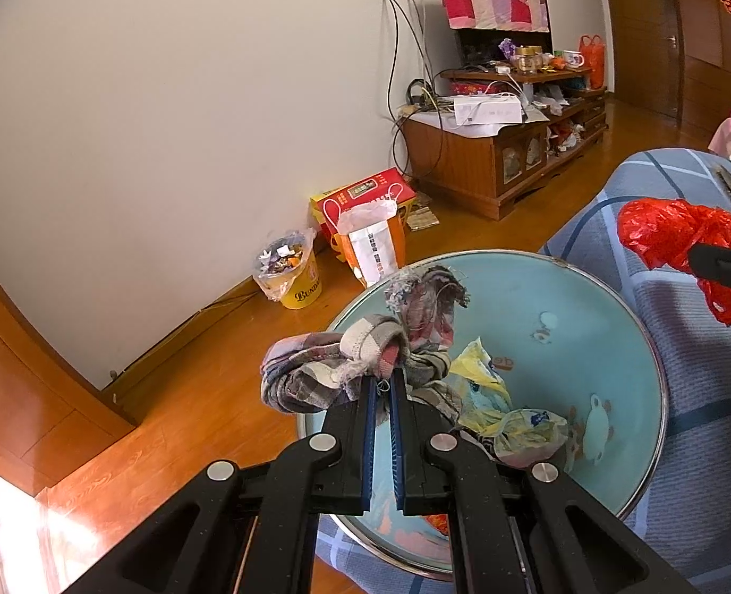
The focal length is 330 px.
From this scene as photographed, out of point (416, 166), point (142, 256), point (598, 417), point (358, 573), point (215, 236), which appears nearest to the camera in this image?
point (598, 417)

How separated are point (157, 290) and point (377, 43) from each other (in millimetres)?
1309

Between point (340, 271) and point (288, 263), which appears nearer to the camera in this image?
point (288, 263)

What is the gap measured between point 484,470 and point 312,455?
4.1 cm

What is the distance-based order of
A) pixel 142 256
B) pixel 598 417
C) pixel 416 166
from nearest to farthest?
pixel 598 417
pixel 142 256
pixel 416 166

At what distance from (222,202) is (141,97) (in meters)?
0.505

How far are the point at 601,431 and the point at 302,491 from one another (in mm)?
244

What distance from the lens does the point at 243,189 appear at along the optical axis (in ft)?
3.587

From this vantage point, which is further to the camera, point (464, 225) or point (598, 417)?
point (464, 225)

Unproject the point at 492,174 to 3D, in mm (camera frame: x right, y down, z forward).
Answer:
(476, -466, 1114)

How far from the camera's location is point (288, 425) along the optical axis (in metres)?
0.856

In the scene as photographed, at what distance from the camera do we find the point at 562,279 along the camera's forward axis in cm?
21.2

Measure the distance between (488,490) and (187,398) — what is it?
3.878 feet

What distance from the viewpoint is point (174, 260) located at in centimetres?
105.1

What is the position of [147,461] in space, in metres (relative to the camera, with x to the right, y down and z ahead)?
(-0.751, 0.555, 0.834)

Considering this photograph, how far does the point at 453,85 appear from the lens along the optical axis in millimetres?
1290

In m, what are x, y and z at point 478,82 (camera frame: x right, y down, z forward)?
(0.494, -0.963, 1.178)

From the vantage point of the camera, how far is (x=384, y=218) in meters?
1.012

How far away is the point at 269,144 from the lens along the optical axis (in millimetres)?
1065

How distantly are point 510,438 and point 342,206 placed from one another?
39.61 inches

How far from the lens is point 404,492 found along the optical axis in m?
0.063

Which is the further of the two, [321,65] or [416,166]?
[416,166]

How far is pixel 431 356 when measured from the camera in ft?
0.456
